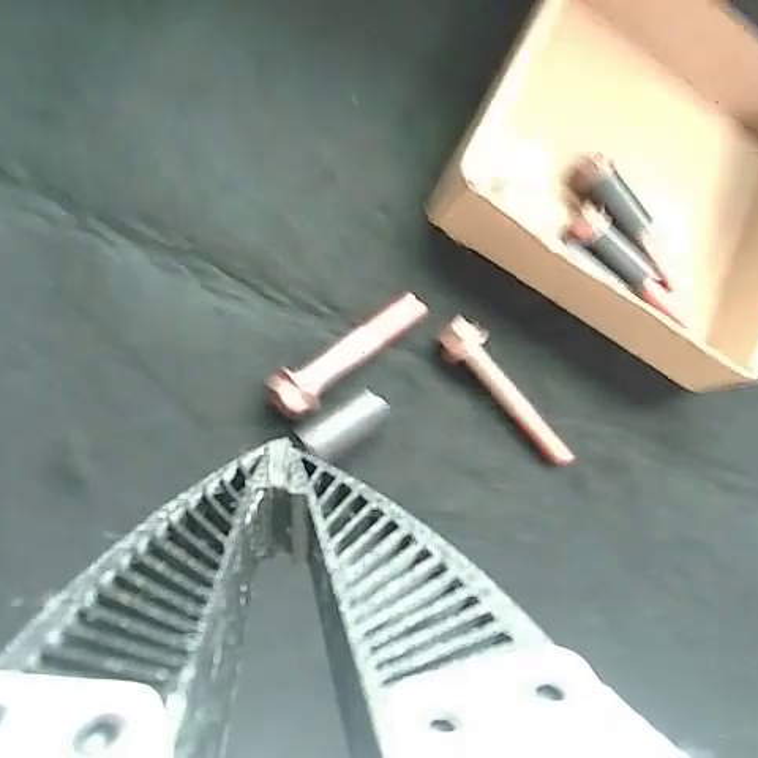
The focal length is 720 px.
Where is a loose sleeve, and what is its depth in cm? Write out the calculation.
Position in the image: (345, 420)
Opposite edges: (335, 408), (356, 445)
Size in pixels = sqrt((356 - 335)^2 + (445 - 408)^2) = 43 px
Physical size: about 1.6 cm
Distance = focal length * physical size / size in pixels = 720 * 1.6 / 43 = 26.8 cm
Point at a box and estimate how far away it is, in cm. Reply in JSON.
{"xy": [493, 221], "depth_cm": 27.0}
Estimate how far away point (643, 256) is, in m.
0.31
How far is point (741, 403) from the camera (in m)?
0.33
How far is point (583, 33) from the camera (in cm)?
31.9
